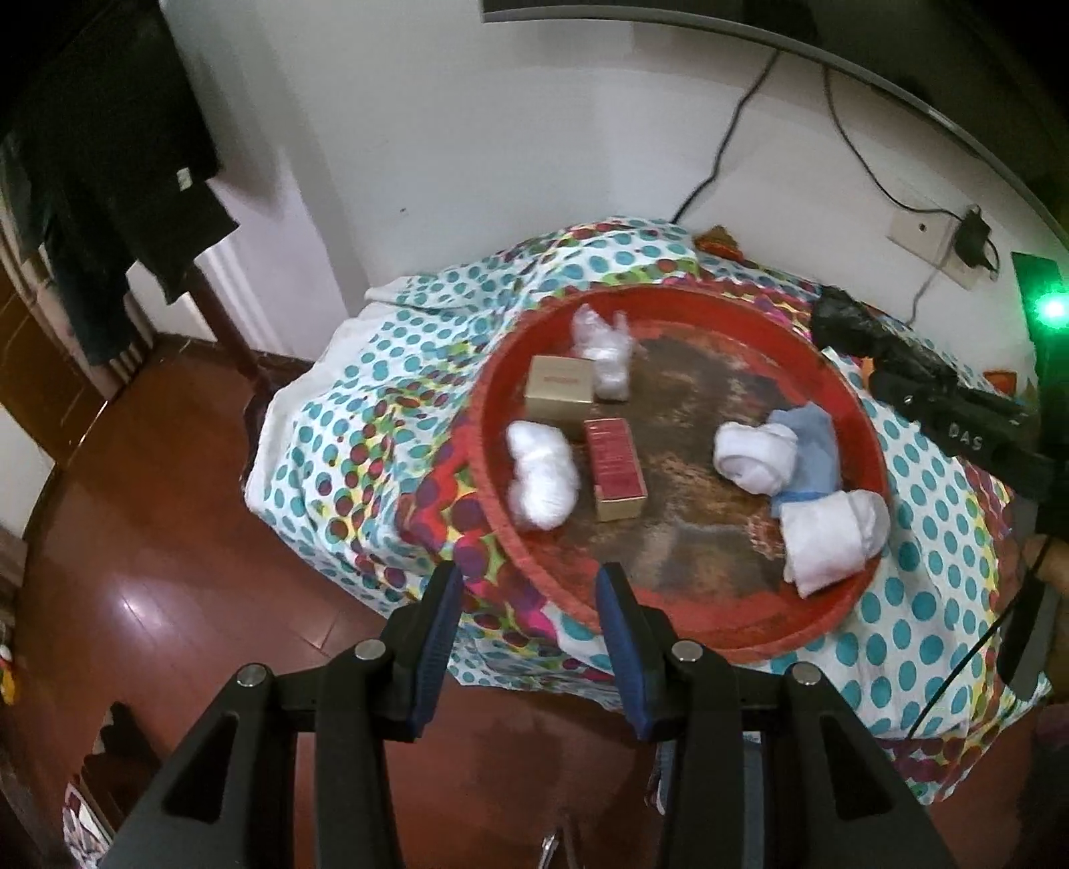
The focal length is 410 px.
**Express, in the camera's frame, the shift needed to bring the blue cloth at 814,478 to the location of the maroon box at 614,460: left/right, up/down, forward/back.
A. right by 15.0 centimeters / up by 1.3 centimeters / forward by 1.6 centimeters B. left by 15.0 centimeters / up by 1.3 centimeters / forward by 1.6 centimeters**
B

**Imagine sliding the round red tray at 703,550 to where the blue cloth at 814,478 is: how far left/right, up/down and forward/back does it go, by the camera's axes?
A. right by 8.9 centimeters / up by 4.7 centimeters / back by 0.9 centimeters B. left by 8.9 centimeters / up by 4.7 centimeters / back by 0.9 centimeters C. left by 8.9 centimeters / down by 4.7 centimeters / back by 0.9 centimeters D. right by 8.9 centimeters / down by 4.7 centimeters / back by 0.9 centimeters**
A

**Determine whether the white cloth at 759,456 must move left or right to become horizontally centred in the image.
A. left B. right**
A

**Is the maroon box at 614,460 less than 1 centimeter in width?
A. No B. Yes**
A

